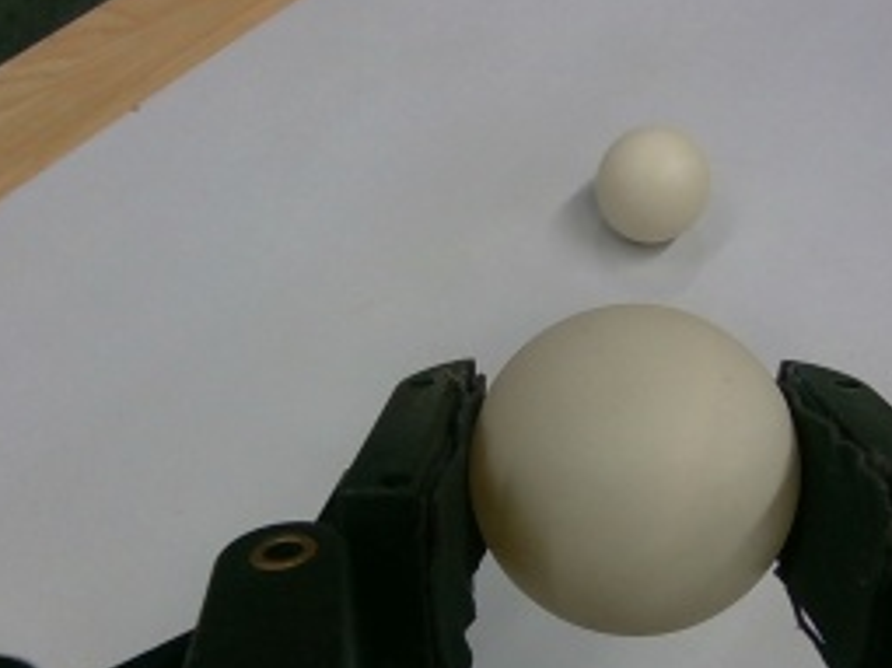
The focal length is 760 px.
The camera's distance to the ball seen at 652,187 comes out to 253 millimeters.
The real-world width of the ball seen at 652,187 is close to 38 millimeters.
